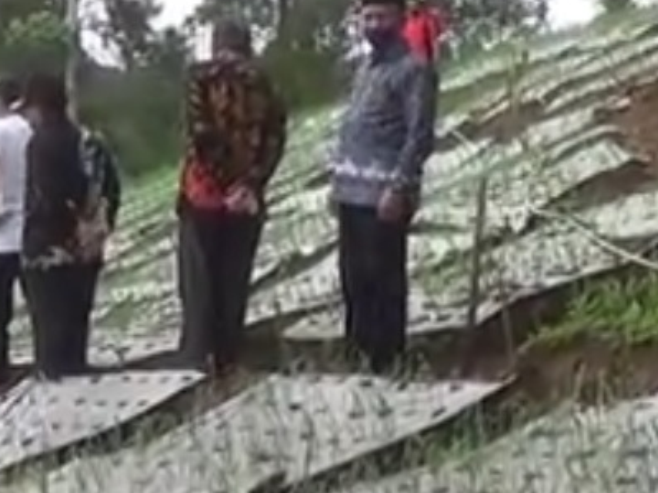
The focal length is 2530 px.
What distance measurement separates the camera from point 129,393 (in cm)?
951

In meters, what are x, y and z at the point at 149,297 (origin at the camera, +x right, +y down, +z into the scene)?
(-0.99, 0.28, 13.87)

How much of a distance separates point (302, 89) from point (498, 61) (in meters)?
4.39

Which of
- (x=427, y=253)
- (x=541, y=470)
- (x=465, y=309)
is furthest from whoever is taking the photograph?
(x=427, y=253)

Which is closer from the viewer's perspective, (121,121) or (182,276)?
(182,276)

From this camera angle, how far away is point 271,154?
387 inches

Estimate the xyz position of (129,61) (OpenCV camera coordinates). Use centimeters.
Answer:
(-280, -260, 3554)

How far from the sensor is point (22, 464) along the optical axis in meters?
8.50

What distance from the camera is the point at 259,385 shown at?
30.0 feet

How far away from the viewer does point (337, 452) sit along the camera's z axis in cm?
763

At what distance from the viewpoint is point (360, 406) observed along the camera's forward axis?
27.5 feet

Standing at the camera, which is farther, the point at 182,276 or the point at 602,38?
the point at 602,38

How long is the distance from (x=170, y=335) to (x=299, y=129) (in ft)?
41.3

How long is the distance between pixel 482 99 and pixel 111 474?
12.2 m

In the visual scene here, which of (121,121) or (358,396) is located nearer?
(358,396)

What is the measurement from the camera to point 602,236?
34.5ft

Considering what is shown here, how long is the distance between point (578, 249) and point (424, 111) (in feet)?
5.98

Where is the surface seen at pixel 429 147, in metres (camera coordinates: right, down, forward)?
(0.35, -0.35, 8.98)

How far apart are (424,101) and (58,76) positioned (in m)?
2.13

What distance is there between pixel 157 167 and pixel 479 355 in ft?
63.9

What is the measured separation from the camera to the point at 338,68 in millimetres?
26876

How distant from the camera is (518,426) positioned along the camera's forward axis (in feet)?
25.1

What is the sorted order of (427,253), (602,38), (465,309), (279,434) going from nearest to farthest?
(279,434)
(465,309)
(427,253)
(602,38)
